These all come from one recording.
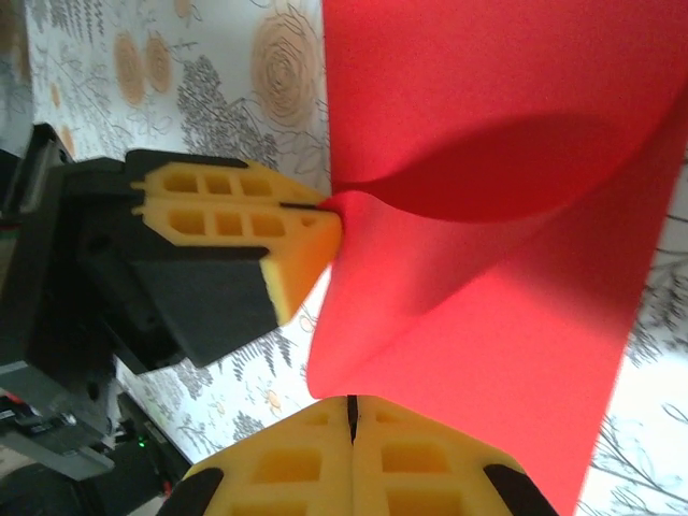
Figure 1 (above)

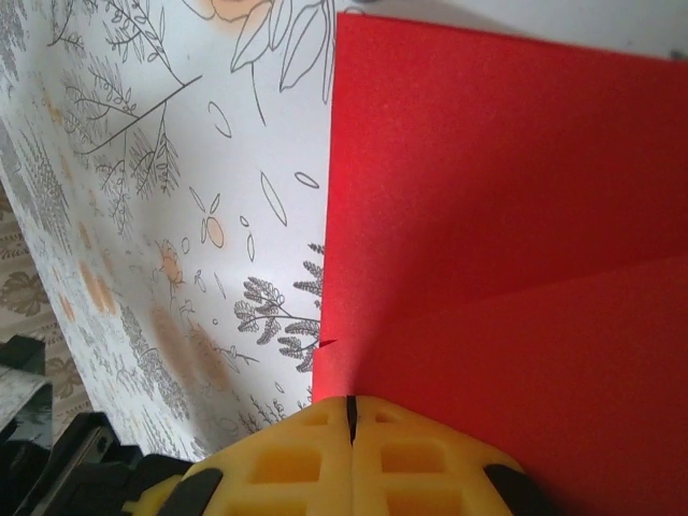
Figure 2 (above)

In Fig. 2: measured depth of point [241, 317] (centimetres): 12.6
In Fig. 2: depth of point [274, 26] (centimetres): 7.5
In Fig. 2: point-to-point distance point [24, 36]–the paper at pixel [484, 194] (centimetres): 25.8
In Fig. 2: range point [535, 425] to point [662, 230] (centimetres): 3.4
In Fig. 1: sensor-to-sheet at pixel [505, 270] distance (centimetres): 11.3
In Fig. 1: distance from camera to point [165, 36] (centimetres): 20.7
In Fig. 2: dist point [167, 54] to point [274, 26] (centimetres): 4.8
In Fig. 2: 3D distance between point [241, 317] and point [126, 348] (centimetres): 19.5
